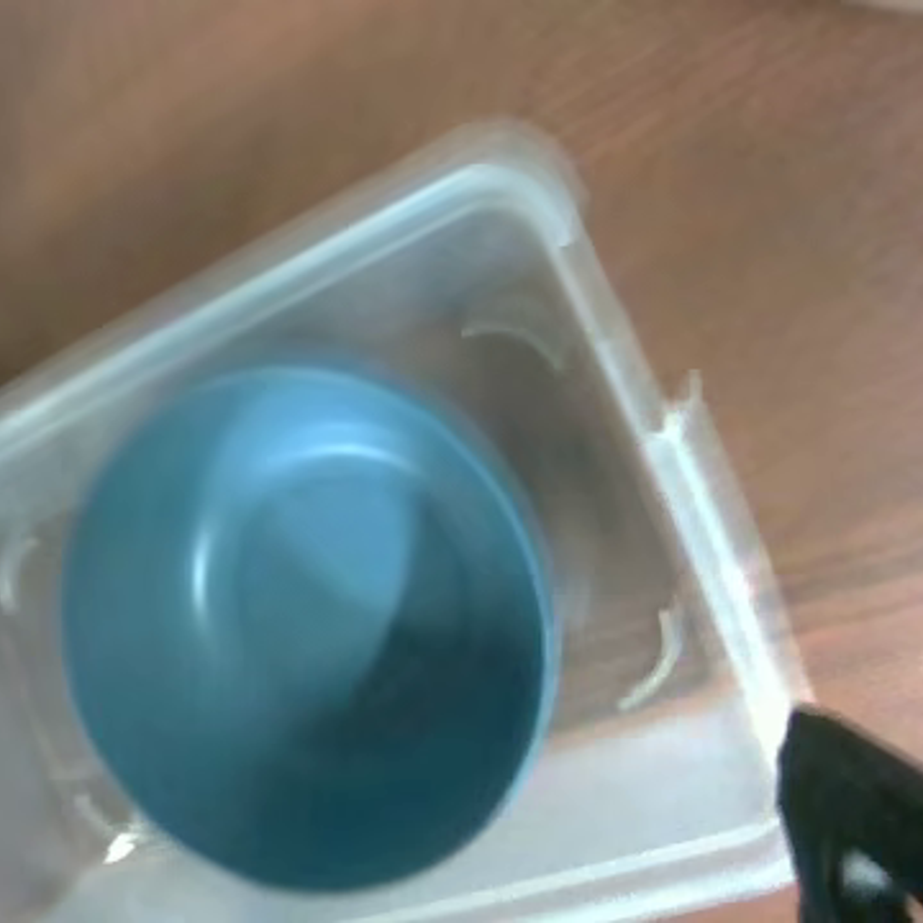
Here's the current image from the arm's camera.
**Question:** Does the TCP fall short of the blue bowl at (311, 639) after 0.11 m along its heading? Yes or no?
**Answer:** Yes.

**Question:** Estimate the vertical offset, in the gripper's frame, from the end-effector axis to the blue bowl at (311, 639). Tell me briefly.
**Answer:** You'd move 0.126 m down.

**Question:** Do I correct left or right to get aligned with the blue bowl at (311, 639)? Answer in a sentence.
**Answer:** Relative to the end effector, the blue bowl at (311, 639) falls on the left.

